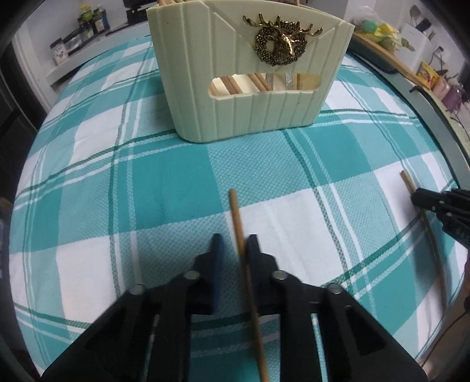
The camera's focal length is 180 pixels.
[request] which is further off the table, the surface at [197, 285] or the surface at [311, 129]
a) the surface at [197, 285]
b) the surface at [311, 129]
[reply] a) the surface at [197, 285]
